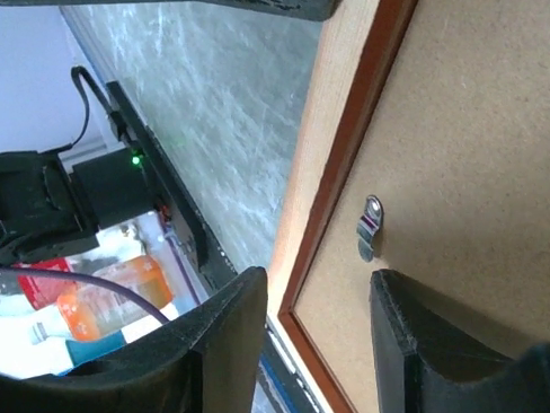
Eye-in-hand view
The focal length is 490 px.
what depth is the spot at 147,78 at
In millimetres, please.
381 mm or so.
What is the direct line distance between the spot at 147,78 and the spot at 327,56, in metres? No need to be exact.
I get 0.29 m.
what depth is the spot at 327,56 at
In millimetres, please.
Close to 114 mm.
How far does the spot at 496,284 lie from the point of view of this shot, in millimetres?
Approximately 103 mm.
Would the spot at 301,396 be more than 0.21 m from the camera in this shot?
yep
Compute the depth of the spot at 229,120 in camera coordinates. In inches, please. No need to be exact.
Looks like 10 in.
